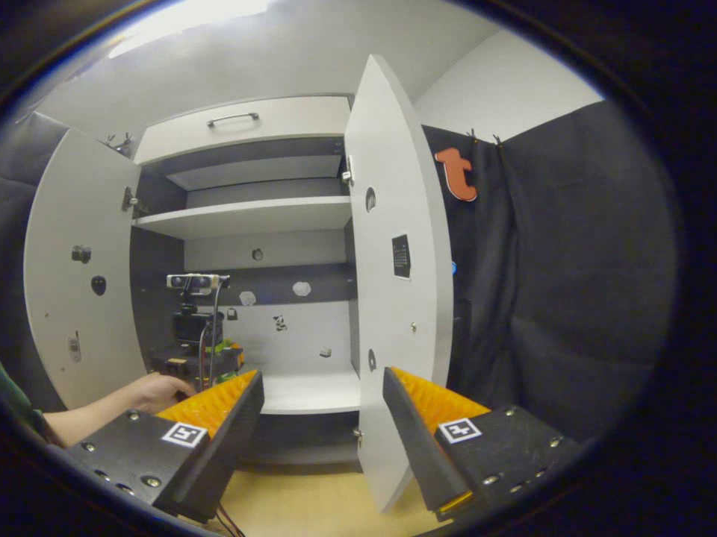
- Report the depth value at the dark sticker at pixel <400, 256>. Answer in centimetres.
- The depth is 22.4 cm.
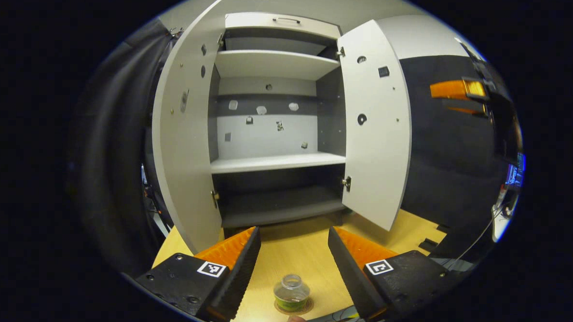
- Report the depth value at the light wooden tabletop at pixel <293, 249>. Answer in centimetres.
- The depth is 45.7 cm.
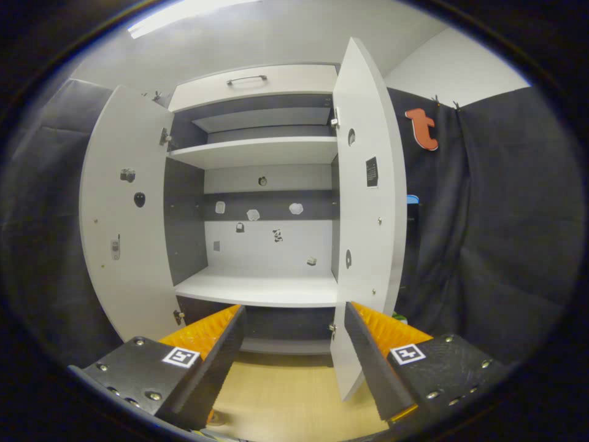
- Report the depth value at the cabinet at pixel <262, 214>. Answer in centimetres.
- The depth is 74.0 cm.
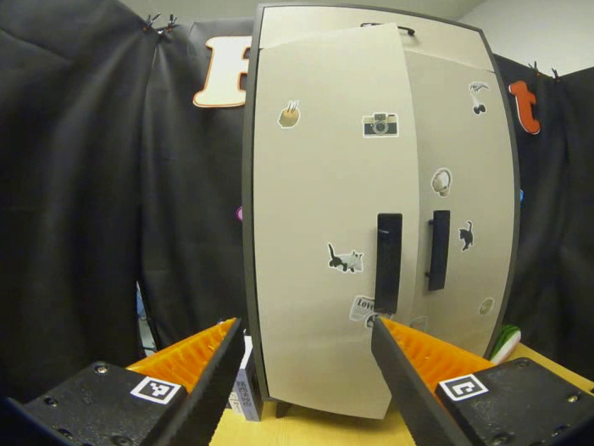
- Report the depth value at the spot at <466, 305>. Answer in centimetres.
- The depth is 40.3 cm.
